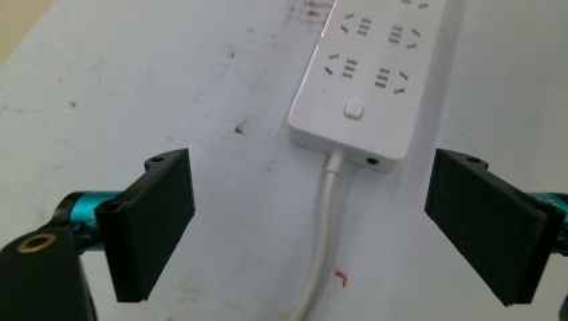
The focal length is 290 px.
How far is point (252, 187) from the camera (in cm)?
22.1
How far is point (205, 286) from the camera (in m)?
0.20
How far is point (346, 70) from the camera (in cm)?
21.7
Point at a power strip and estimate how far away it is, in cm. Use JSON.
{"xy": [354, 113], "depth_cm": 20.3}
